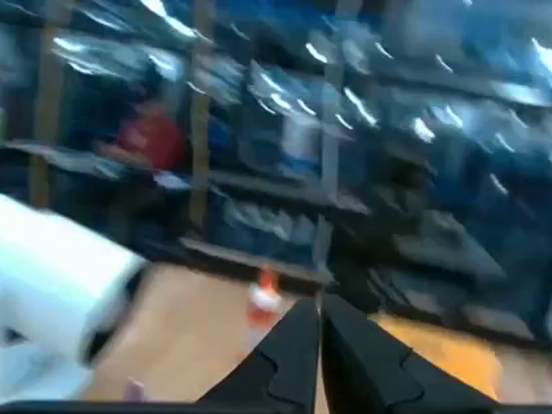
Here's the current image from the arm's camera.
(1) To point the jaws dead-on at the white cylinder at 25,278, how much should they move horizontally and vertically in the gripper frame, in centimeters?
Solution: left 20.7 and down 8.5
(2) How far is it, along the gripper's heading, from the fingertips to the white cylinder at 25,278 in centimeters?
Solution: 21.0
